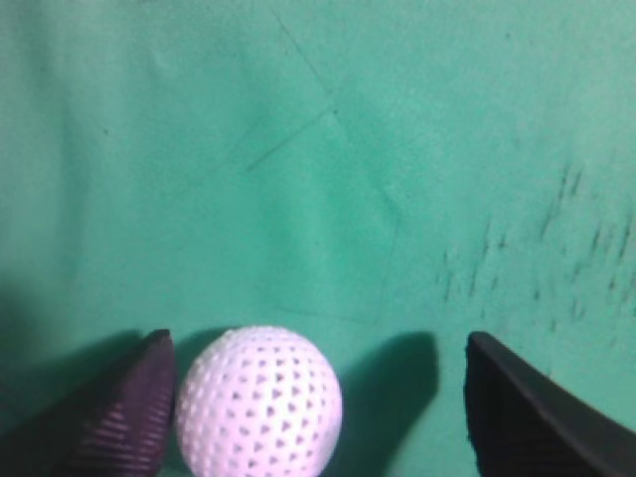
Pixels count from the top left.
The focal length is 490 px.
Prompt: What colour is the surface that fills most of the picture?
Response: The surface is green.

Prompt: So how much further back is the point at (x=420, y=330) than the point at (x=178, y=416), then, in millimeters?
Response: 30 millimeters

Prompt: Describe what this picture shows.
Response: A pale, dimpled ball that looks like a golf ball sits on a scuffed green surface between two dark, blurry gripper fingers.

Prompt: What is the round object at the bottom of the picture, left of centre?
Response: It is a dimpled ball that looks like a golf ball.

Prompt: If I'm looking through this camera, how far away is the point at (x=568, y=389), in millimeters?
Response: 145 millimeters

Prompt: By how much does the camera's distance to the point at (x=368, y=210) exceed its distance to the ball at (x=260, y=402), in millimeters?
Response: 30 millimeters

